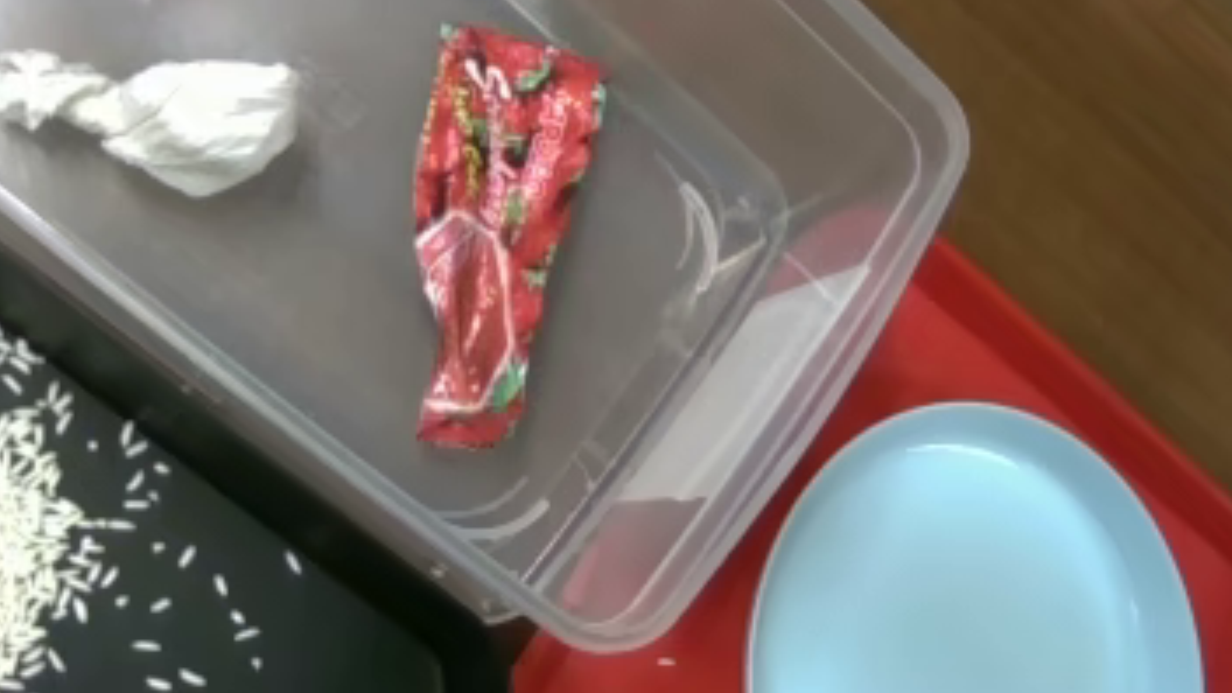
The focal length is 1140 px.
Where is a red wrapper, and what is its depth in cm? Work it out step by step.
Pixel: (519, 96)
Edge pixels: (414, 226), (551, 257)
Apparent span = sqrt((551 - 414)^2 + (257 - 226)^2) = 140 px
Physical span: about 4.2 cm
Distance from the camera = focal length * physical span / apparent span = 1140 * 4.2 / 140 = 34.2 cm
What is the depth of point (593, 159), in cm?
38.1
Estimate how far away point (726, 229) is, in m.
0.39
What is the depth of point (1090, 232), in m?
0.47
